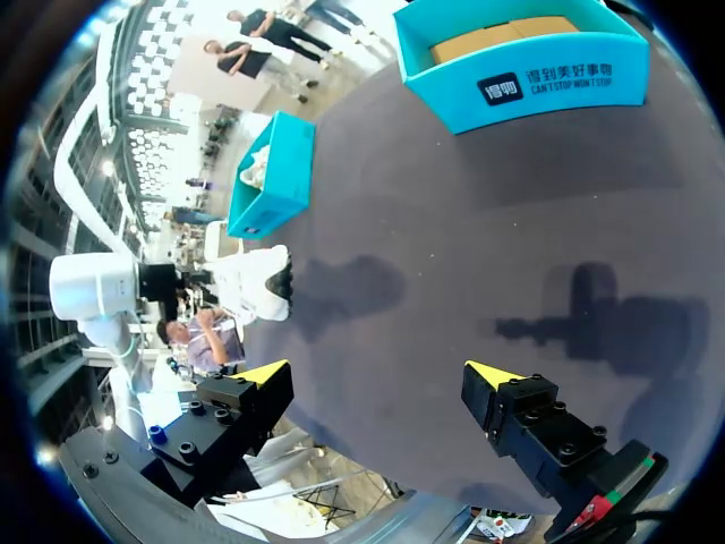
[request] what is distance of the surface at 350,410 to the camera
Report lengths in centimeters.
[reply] From the lens, the surface at 350,410 is about 46.0 cm away.
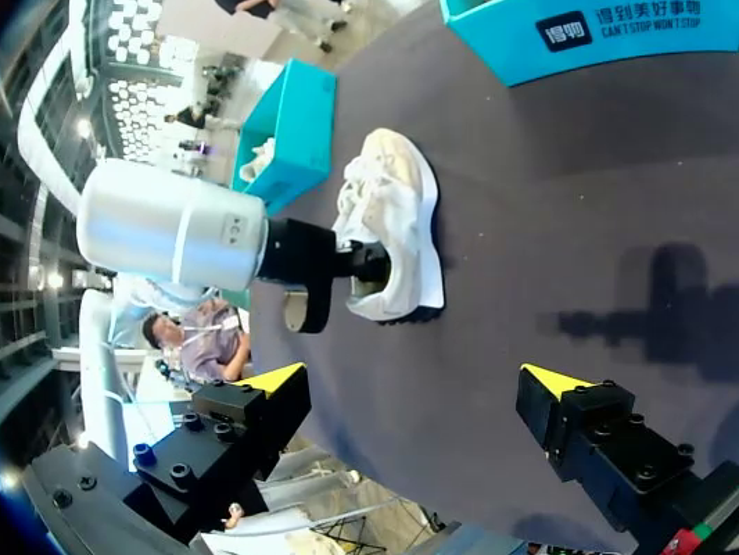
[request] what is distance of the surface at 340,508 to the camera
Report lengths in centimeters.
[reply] From the lens, the surface at 340,508 is about 209.3 cm away.
